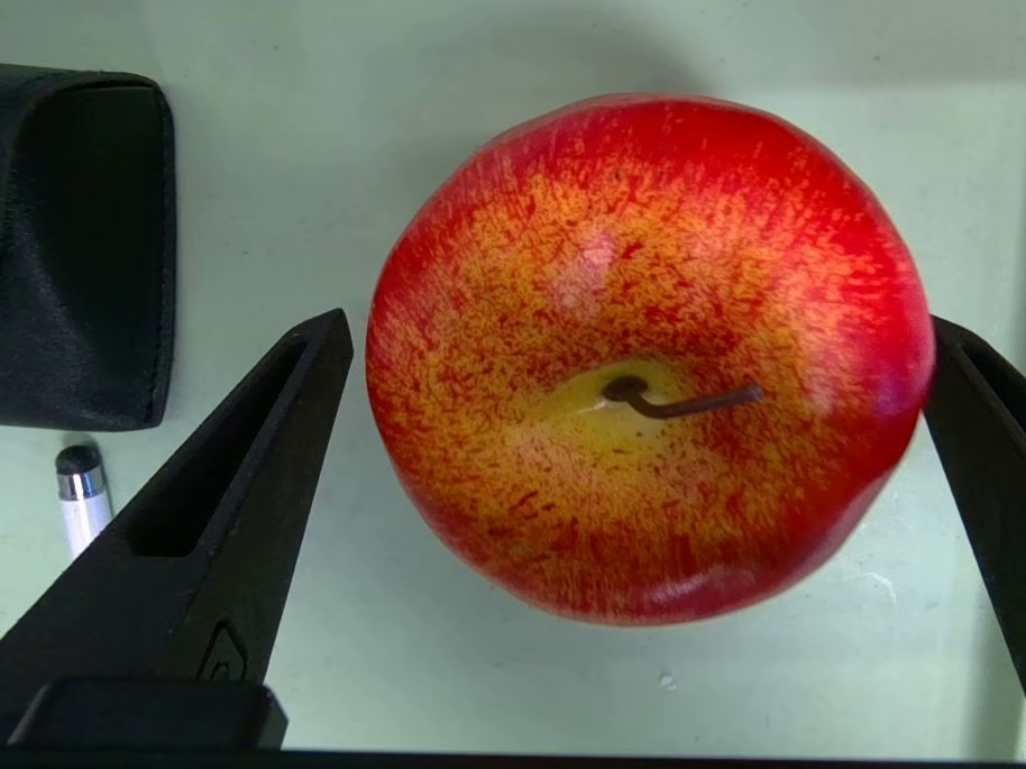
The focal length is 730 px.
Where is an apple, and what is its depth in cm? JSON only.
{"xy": [653, 346], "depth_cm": 8.5}
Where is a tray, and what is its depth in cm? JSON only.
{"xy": [345, 71], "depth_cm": 14.1}
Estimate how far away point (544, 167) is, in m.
0.08
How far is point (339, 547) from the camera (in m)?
0.17
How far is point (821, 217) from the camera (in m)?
0.08
